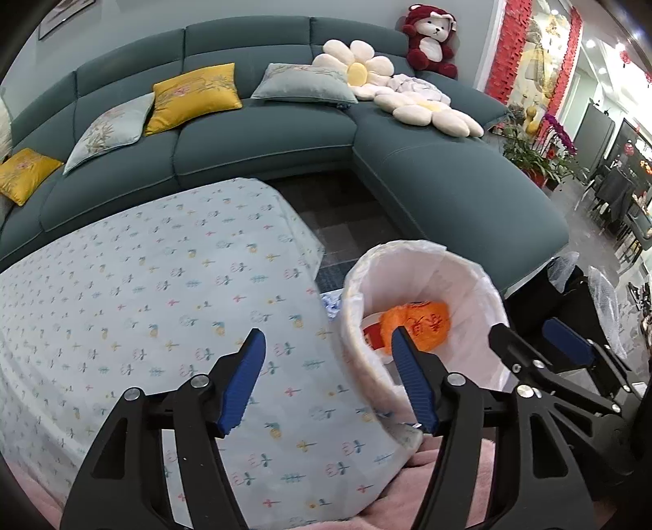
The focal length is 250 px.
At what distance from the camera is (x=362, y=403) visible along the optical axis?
0.245 m

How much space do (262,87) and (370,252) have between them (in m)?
0.943

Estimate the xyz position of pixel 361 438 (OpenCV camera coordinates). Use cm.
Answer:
(3.7, 18.5, 22.0)

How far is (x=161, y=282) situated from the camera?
31.4 centimetres

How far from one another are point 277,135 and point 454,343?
32.91 inches

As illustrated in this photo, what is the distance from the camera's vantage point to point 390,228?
42.66 inches

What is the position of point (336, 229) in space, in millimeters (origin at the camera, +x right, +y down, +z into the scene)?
(40, -151, 1053)

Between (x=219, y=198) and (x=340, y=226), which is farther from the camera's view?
(x=340, y=226)

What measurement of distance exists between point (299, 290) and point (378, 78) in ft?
4.683

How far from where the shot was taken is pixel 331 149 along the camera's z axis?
905 mm

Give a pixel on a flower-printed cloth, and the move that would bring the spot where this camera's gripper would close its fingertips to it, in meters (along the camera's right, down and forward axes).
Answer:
(142, 293), offset (-0.273, 0.008, 0.168)

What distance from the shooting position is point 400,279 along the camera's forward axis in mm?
414

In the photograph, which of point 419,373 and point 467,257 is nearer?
point 419,373

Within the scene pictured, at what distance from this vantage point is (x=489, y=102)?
101.3cm

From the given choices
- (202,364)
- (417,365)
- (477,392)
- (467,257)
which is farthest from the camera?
(467,257)

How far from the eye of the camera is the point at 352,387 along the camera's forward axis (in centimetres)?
25.6

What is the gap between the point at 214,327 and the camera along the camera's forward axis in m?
0.285

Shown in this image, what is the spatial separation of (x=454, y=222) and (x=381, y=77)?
3.789ft
